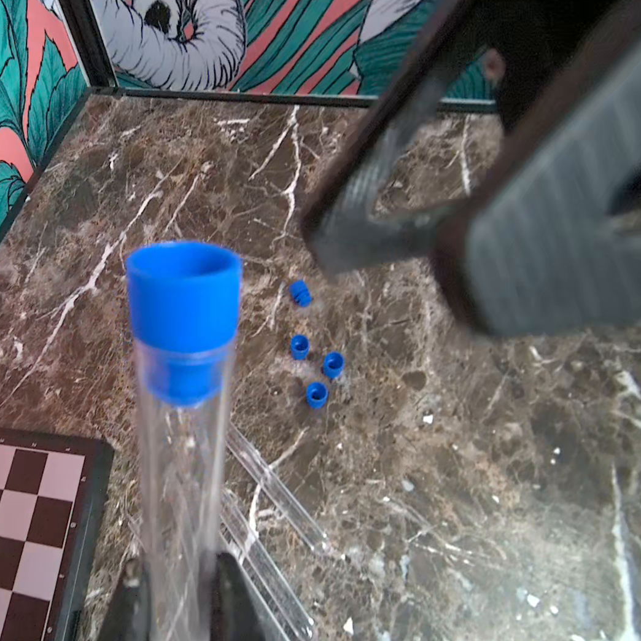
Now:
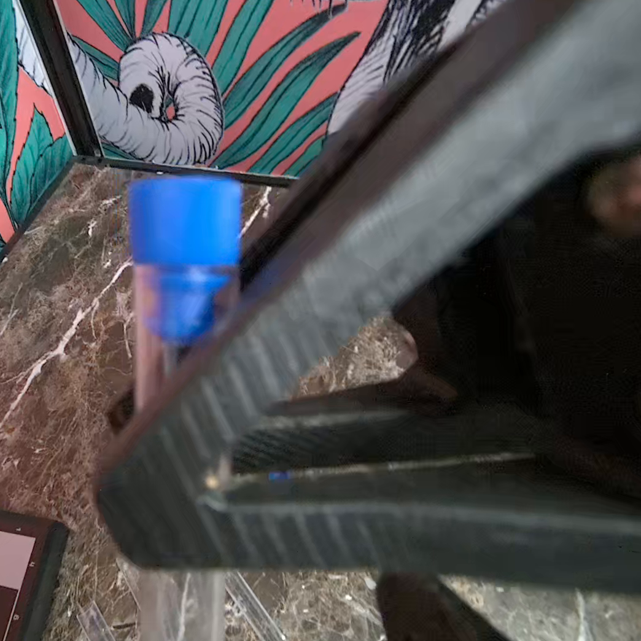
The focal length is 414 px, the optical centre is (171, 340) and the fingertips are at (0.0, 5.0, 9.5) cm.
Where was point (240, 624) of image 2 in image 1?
[283, 525]
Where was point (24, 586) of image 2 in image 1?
[78, 498]
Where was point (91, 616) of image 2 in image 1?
[140, 524]
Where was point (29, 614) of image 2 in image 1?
[83, 523]
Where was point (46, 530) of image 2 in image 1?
[94, 448]
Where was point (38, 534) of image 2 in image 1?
[87, 452]
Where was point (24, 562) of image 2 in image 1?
[76, 477]
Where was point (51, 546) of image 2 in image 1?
[100, 462]
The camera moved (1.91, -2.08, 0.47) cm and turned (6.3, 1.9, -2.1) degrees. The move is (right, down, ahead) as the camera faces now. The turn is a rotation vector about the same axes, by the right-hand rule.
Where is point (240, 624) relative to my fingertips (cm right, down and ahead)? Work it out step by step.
Same point in image 1: (283, 525)
Lens distortion: small, but non-square pixels can throw off triangulation
Depth ≈ 28.9 cm
Right of the camera ≈ 4.9 cm
Down from the camera ≈ 18.6 cm
Offset = (right, down, depth) − fingertips = (4.9, 18.6, 28.9) − (0.0, 5.0, 9.5) = (4.9, 13.6, 19.4) cm
Is that point where the fingertips would close? no
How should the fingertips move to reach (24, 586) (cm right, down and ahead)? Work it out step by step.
Same point in image 1: (78, 498)
Lens distortion: small, but non-square pixels can throw off triangulation
Depth ≈ 30.0 cm
Right of the camera ≈ -10.6 cm
Down from the camera ≈ 16.8 cm
Offset = (right, down, depth) − fingertips = (-10.6, 16.8, 30.0) − (0.0, 5.0, 9.5) = (-10.6, 11.8, 20.5) cm
Is that point where the fingertips would close? no
